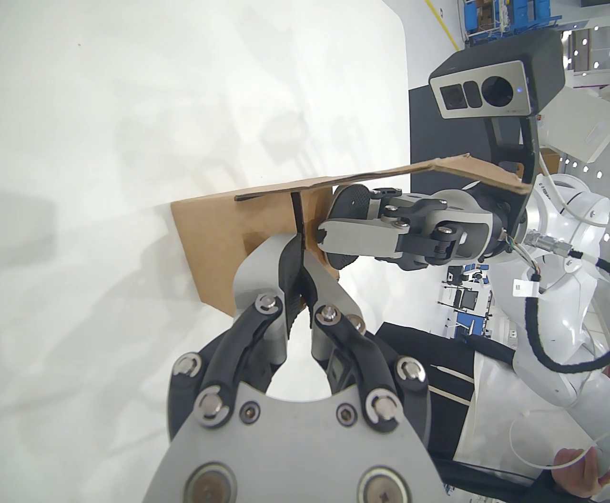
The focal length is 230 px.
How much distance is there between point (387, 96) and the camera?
390mm

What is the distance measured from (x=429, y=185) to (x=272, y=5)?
0.984 metres

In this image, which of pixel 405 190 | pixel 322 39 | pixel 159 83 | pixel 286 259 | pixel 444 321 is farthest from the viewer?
pixel 444 321

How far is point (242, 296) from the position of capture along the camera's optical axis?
10.2cm

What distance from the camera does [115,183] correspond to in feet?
0.442

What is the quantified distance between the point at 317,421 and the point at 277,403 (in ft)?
0.039

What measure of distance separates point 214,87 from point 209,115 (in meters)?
0.022

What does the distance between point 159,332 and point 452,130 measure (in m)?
1.131

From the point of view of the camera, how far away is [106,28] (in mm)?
118

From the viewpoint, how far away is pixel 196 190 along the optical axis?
6.80 inches

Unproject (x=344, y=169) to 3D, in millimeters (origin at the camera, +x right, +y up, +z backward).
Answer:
(66, 120, -319)

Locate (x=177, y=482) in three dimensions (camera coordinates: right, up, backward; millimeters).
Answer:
(-28, -53, -49)

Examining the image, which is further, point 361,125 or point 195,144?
point 361,125

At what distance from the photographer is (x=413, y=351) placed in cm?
73.0

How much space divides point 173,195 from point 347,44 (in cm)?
31.2

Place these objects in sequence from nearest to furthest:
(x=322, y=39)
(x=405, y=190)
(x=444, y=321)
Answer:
(x=322, y=39) → (x=405, y=190) → (x=444, y=321)

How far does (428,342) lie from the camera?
730 mm

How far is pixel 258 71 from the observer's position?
0.650ft

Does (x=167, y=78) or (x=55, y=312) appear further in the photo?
(x=167, y=78)

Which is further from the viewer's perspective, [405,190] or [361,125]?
[405,190]

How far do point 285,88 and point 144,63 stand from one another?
0.425 ft

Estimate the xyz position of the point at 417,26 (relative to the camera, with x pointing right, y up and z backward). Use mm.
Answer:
(1300, 2481, -2269)

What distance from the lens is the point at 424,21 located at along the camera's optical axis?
2433 mm
